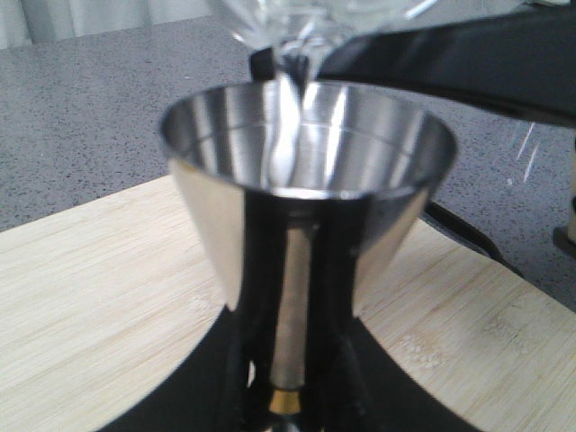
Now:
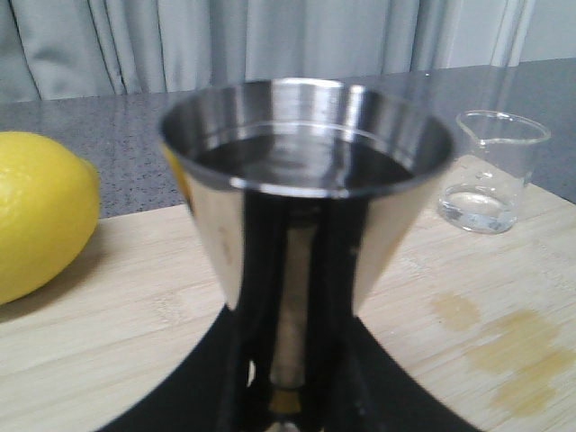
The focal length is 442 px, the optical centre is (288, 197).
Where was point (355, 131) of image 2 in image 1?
moved
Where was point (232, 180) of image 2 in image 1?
moved
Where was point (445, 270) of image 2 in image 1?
hidden
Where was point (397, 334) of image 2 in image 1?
hidden
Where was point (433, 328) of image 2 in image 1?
hidden
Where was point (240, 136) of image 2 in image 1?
moved
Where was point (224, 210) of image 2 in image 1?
moved
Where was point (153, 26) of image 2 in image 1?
out of view
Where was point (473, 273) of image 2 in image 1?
hidden
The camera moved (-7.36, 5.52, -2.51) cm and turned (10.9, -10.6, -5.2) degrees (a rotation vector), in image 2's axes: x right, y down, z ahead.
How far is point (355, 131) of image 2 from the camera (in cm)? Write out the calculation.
Match in image 1: it moved, so can't triangulate
Estimated depth ≈ 9.5 cm
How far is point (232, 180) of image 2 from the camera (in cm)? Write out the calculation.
Match in image 1: it moved, so can't triangulate
Estimated depth ≈ 5.5 cm
